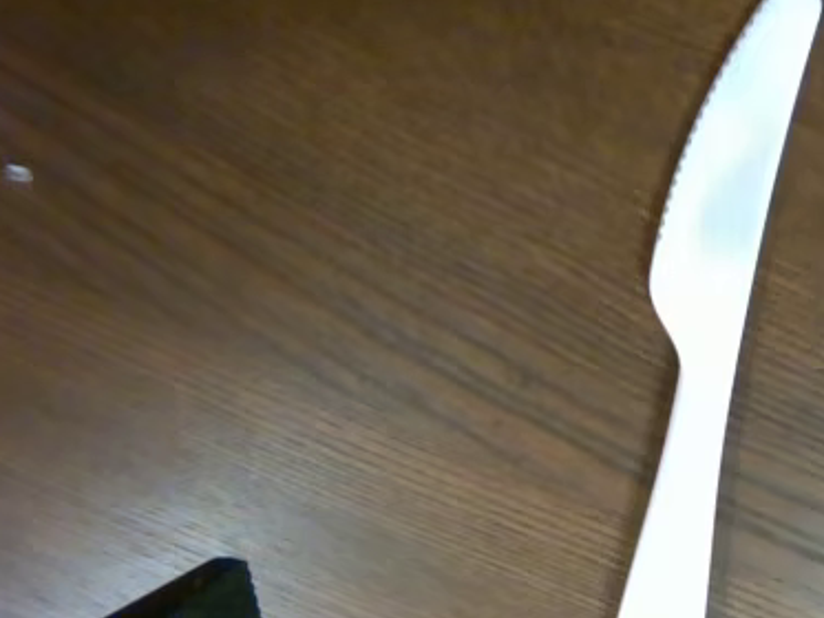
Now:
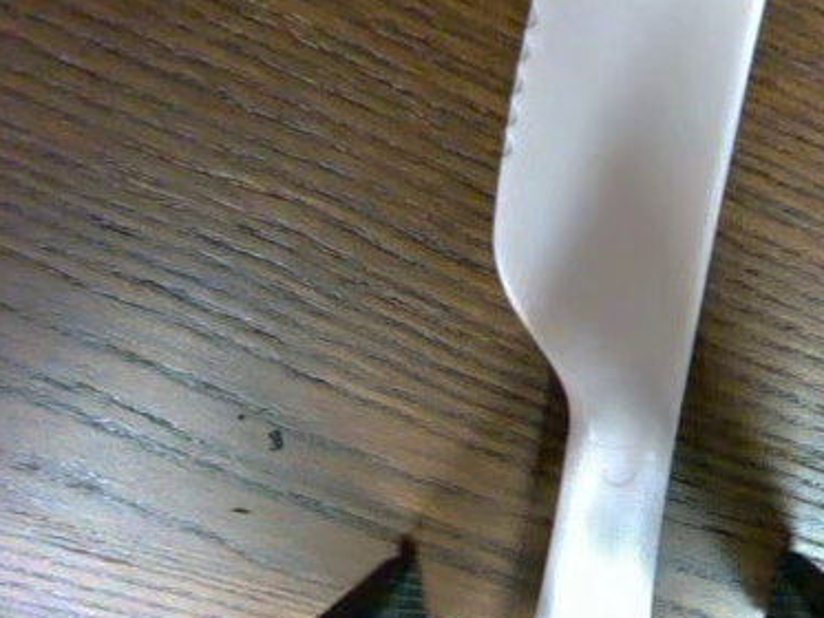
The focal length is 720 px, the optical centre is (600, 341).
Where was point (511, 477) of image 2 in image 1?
[643, 411]
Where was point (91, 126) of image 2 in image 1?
[470, 221]
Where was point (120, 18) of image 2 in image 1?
[495, 176]
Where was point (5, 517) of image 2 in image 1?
[374, 419]
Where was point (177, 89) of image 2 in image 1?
[512, 206]
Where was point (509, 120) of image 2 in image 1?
[660, 225]
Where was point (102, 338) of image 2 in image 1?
[449, 322]
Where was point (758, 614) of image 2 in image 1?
[779, 510]
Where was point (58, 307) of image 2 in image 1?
[433, 305]
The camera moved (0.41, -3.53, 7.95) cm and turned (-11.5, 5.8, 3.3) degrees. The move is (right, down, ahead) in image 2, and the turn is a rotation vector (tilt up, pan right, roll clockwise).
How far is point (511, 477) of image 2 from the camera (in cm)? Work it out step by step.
Same point in image 1: (643, 411)
Lens distortion: small
With the camera's turn undone = (643, 411) rotated by (11.5, -5.8, -3.3) degrees = (570, 265)
Disparity in y = 265 - 477 = -212 px
Pixels from centre = 265 - 341 = -76 px
Depth = (focal length * move down - pixels from centre * move ahead) / disparity = (720 * (-3.53) - (-76) * 7.95) / (-212) = (-2541.6 - (-604.2)) / (-212) = -1937.4 / (-212) = 9.1 cm
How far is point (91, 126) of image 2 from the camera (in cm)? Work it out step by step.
Same point in image 1: (470, 221)
Lens distortion: small
With the camera's turn undone = (470, 221) rotated by (11.5, -5.8, -3.3) degrees = (372, 71)
Disparity in x = 372 - 91 = 281 px
Pixels from centre = 372 - 600 = -228 px
Depth = (focal length * move right - pixels from centre * move ahead) / disparity = (720 * 0.41 - (-228) * 7.95) / 281 = (295.2 - (-1812.6)) / 281 = 2107.8 / 281 = 7.5 cm
